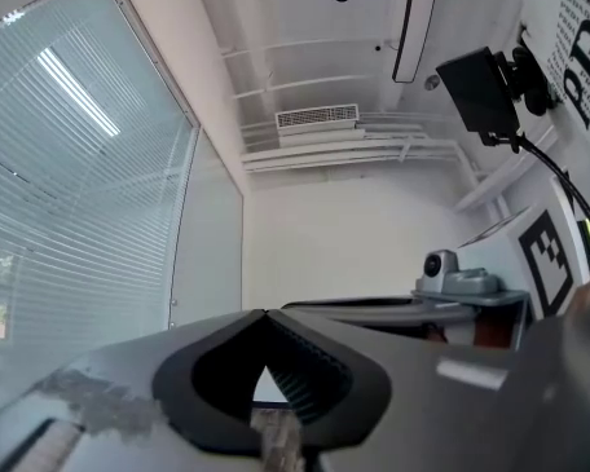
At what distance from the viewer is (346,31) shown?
130.3 cm

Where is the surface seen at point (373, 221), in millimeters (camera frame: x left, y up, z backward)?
(-1075, 176, -2661)

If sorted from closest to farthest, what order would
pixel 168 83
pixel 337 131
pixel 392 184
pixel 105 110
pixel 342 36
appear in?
pixel 105 110
pixel 168 83
pixel 342 36
pixel 337 131
pixel 392 184

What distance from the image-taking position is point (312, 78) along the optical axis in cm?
177.9

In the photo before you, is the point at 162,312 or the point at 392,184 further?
the point at 392,184

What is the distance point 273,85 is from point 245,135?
0.699m

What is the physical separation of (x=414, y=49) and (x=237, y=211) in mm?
2392

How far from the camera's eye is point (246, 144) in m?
2.319

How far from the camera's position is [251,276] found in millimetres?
2336

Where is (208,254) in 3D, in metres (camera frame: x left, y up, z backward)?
(0.631, -0.148, -1.365)

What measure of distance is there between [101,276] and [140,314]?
265 millimetres

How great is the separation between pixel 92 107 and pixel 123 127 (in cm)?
16.2

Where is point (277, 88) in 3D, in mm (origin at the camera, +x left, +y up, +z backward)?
(131, 1536, -1691)

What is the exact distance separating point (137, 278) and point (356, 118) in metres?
2.453

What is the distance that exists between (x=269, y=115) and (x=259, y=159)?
60.0 centimetres

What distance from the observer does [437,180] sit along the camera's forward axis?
2944 millimetres

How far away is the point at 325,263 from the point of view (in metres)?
2.477

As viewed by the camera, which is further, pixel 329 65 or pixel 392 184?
pixel 392 184

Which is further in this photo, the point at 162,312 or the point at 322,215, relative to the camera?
the point at 322,215

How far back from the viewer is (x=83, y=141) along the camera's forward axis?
35.0 centimetres

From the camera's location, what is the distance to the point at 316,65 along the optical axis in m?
1.635

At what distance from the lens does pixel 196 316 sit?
3.670 ft

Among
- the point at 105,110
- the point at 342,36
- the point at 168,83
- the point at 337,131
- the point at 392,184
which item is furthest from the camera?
the point at 392,184
